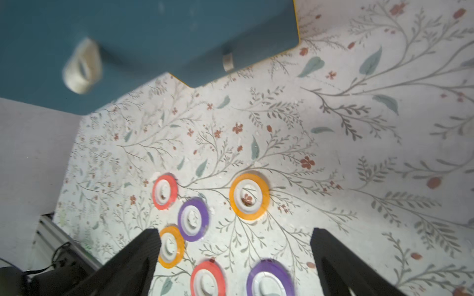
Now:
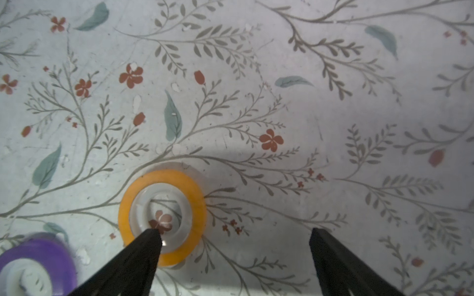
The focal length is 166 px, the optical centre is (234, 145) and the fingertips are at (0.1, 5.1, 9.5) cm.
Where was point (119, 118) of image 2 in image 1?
[231, 147]
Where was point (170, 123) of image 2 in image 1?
[254, 151]
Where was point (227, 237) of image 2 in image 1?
[279, 213]
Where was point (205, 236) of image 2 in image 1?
[268, 210]
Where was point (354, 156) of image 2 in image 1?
[363, 176]
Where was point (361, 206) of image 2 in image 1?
[368, 208]
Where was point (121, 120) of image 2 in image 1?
[232, 148]
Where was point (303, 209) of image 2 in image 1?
[326, 204]
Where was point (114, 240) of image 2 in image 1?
[225, 205]
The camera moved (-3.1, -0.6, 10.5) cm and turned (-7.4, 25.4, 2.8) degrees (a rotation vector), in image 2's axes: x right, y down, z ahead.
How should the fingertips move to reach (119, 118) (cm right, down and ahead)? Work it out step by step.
In image 1: (231, 147)
Lens distortion: small
Corrected for the turn = (231, 147) rotated by (7.4, -25.4, -2.8) degrees = (151, 126)
Shift in x = 151 - 119 = 32 px
Pixels from centre = 151 - 234 = -83 px
Depth = (focal length * move right - pixels from centre * move ahead) / shift = (166 * (-3.1) - (-83) * 10.5) / 32 = (-514.6 - (-871.5)) / 32 = 356.9 / 32 = 11.2 cm
Right of the camera = (x - centre x) * depth / focal length = (119 - 234) * 11.2 / 166 = -7.8 cm
Down from the camera = (y - centre y) * depth / focal length = (118 - 145) * 11.2 / 166 = -1.8 cm
Offset = (right, down, depth) - fingertips = (-7.8, -1.8, 11.2) - (0.1, 5.1, 9.5) = (-7.9, -6.9, 1.7) cm
Between the fingers? no
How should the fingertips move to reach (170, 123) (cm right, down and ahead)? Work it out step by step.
In image 1: (254, 151)
Lens distortion: small
Corrected for the turn = (254, 151) rotated by (7.4, -25.4, -2.8) degrees = (178, 130)
Shift in x = 178 - 170 = 8 px, too small to triangulate
Depth by eye: about 11.4 cm
Right of the camera = (x - centre x) * depth / focal length = (170 - 234) * 11.4 / 166 = -4.4 cm
Down from the camera = (y - centre y) * depth / focal length = (123 - 145) * 11.4 / 166 = -1.5 cm
Offset = (right, down, depth) - fingertips = (-4.4, -1.5, 11.4) - (0.1, 5.1, 9.5) = (-4.5, -6.6, 1.9) cm
Between the fingers? no
